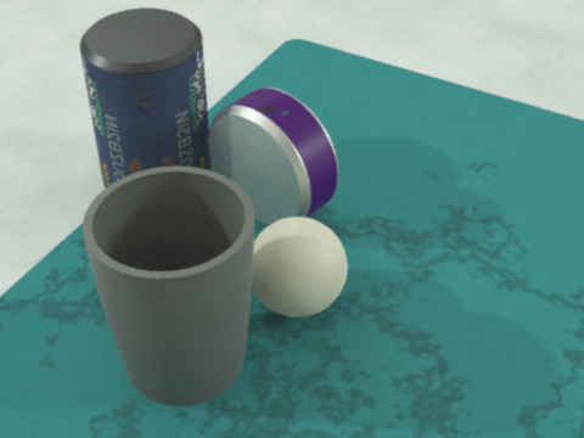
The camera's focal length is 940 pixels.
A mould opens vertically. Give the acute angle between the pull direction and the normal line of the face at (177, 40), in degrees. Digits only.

0

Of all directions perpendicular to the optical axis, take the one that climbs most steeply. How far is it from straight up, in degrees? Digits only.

41

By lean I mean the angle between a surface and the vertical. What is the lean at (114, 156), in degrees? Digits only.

0

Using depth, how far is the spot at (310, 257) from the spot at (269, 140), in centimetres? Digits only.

8.3

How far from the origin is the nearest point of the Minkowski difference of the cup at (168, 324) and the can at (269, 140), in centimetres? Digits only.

7.0

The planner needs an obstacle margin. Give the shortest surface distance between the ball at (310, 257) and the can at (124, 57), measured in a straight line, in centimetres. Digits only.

8.6

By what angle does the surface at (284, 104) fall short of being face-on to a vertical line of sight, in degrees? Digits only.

8

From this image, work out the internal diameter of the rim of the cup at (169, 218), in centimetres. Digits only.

7.3

